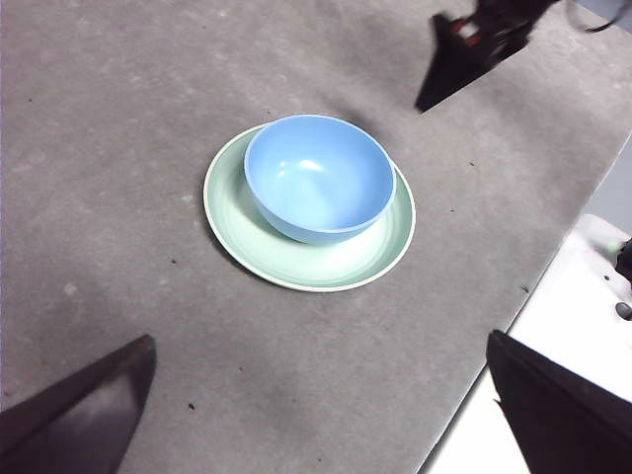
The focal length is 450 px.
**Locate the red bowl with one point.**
not in the image

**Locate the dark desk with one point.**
(98, 147)

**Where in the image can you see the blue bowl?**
(318, 179)

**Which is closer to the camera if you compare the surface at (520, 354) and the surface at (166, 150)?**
the surface at (520, 354)

